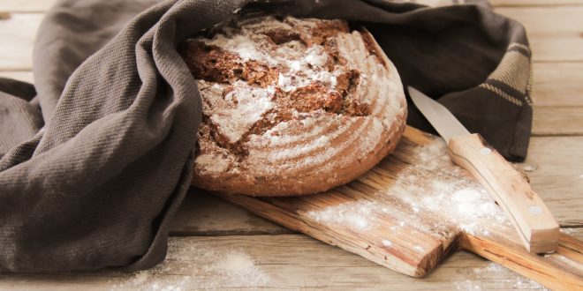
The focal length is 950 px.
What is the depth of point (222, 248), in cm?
87.6
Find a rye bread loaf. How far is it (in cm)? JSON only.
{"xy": [292, 106], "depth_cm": 89.7}
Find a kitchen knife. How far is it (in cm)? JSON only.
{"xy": [494, 176], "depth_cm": 87.2}
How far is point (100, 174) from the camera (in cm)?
82.1
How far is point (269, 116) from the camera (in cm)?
89.1
